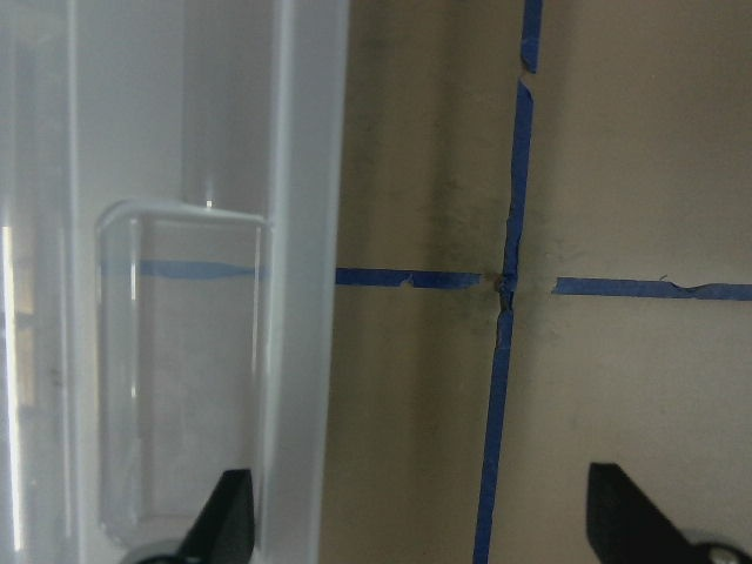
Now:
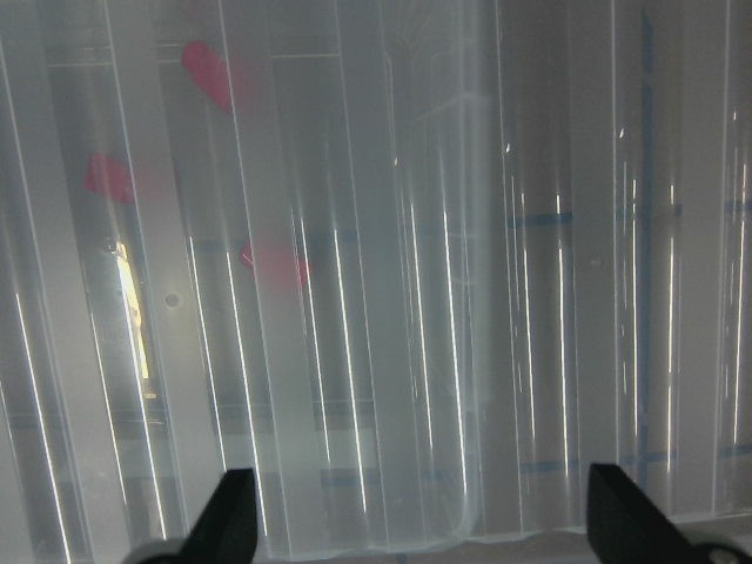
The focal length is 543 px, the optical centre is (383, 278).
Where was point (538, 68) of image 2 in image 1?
out of view
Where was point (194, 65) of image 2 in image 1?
out of view
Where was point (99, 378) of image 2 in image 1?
out of view
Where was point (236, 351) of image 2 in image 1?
out of view
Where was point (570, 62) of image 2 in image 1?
out of view
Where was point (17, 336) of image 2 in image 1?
out of view
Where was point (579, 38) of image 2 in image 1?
out of view
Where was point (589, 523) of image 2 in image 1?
on the gripper
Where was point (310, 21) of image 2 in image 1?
out of view
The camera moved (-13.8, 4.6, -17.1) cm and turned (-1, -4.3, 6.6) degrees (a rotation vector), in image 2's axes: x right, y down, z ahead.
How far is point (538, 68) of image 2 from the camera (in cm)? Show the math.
Match in image 1: out of view, so can't triangulate
Estimated depth: about 29.9 cm
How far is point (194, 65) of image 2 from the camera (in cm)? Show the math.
Match in image 1: out of view, so can't triangulate
Estimated depth: about 29.5 cm
